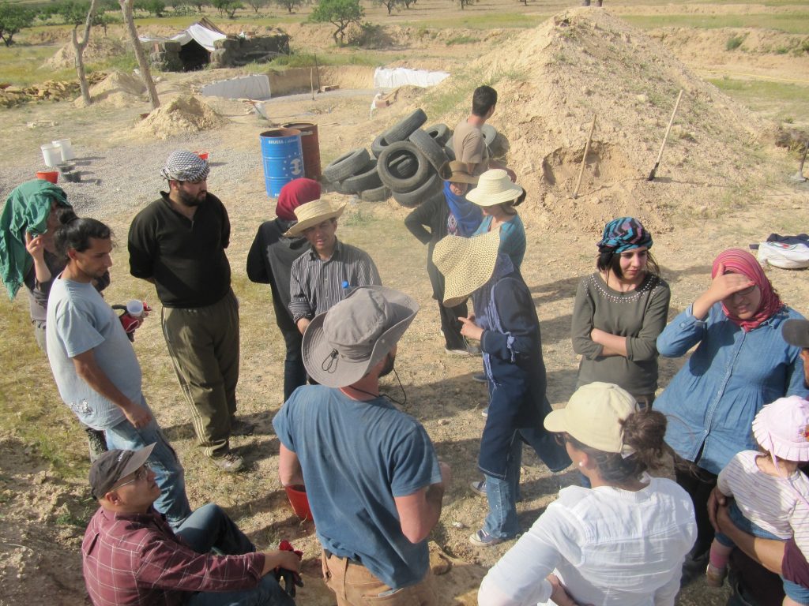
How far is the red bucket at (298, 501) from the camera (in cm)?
379.1
